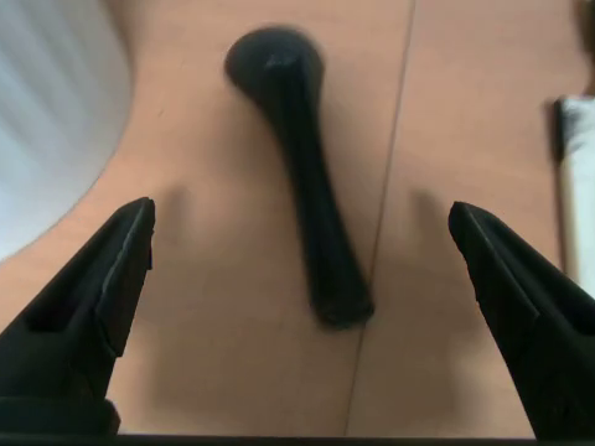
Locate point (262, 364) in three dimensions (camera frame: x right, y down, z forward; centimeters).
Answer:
(-1.4, 5.7, 16.4)

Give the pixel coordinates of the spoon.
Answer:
[301, 186]

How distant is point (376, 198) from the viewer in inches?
7.81

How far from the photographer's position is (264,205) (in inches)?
7.68

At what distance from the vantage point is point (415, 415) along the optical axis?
0.159 metres

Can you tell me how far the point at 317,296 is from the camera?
0.560ft

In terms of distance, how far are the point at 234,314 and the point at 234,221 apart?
4.4 centimetres

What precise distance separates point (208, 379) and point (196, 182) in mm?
89

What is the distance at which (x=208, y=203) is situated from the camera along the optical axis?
19.1cm

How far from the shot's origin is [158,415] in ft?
0.512

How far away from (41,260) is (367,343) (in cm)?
14.7

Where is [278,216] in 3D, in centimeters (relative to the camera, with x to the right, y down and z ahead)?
(-0.9, -0.3, 19.4)

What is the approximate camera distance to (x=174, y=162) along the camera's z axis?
0.194 metres

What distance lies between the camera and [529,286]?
0.294ft

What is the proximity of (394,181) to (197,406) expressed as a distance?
0.133 meters
